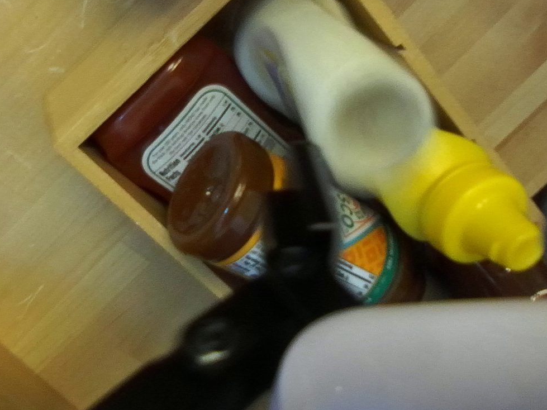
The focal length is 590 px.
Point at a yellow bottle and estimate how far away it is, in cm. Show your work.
Pixel: (453, 199)
Edge pixels: (436, 247), (504, 172)
Size in pixels = √((504 − 436)² + (247 − 172)²) = 101 px
True size ≈ 3.9 cm
Distance = focal length × true size ÷ size in pixels = 590 × 3.9 ÷ 101 = 22.8 cm
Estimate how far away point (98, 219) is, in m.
0.344
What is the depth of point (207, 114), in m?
0.265
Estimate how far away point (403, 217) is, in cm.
24.7
